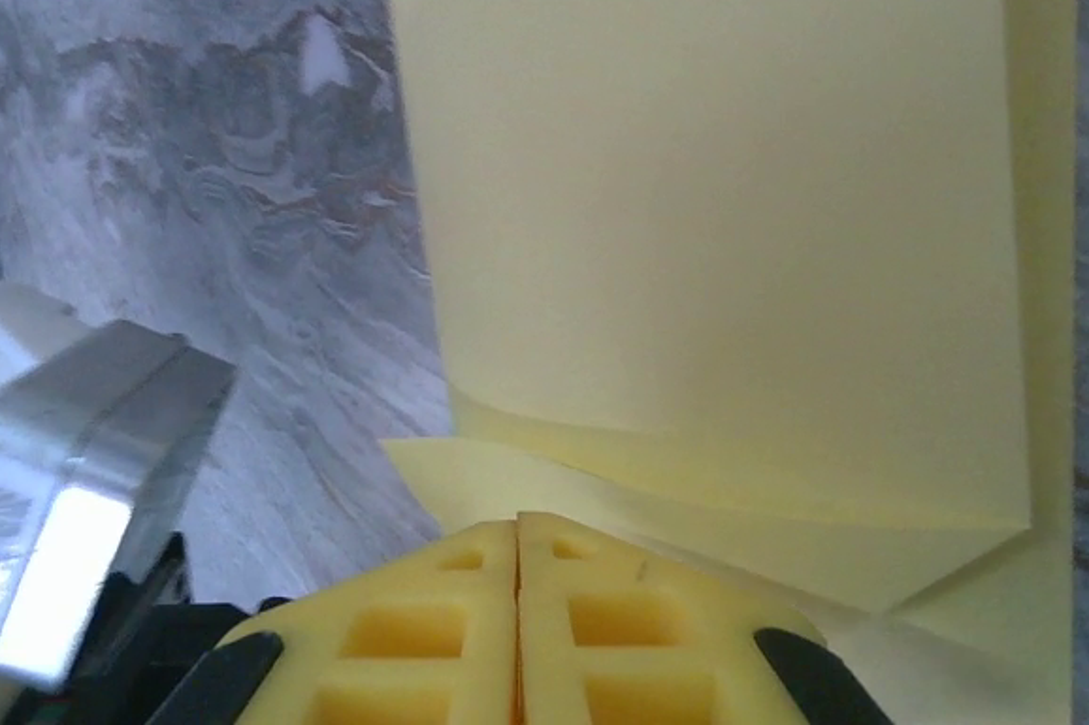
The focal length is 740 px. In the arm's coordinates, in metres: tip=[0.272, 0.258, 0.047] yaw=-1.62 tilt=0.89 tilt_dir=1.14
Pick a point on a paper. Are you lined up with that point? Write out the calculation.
Paper: at (716, 161)
Spot straight below the gripper: (663, 484)
Error right in the image ≈ 0.010 m
Error up in the image ≈ 0.049 m
Image right, in the arm's axes = (cos(yaw), sin(yaw)) = (cos(-1.62), sin(-1.62)) = (-0.049, -0.999)
Image up, in the arm's axes = (-sin(yaw), cos(yaw)) = (0.999, -0.049)
Move = error right × image right + error up × image up = 0.010 × (-0.049, -0.999) + 0.049 × (0.999, -0.049) = (0.048, -0.012) m
New position = tip + move = (0.272, 0.258) + (0.048, -0.012) = (0.320, 0.246) m
Distance to move = √(0.048² + (-0.012)²) = 0.049 m
Lined up (within 0.02 m)? 0.049 ≥ 0.02, so no
